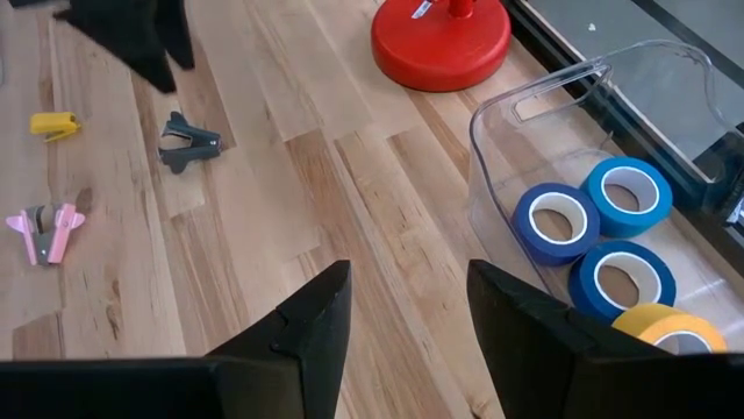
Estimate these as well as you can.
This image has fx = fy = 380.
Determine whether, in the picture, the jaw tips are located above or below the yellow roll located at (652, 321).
above

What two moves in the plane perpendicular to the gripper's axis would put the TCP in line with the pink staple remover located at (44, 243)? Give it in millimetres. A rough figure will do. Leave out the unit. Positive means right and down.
-305, 87

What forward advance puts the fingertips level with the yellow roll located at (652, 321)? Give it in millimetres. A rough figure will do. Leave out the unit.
90

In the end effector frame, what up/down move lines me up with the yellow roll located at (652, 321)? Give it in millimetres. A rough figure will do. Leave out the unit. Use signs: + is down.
86

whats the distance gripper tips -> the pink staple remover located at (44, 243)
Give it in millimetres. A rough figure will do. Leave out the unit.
374

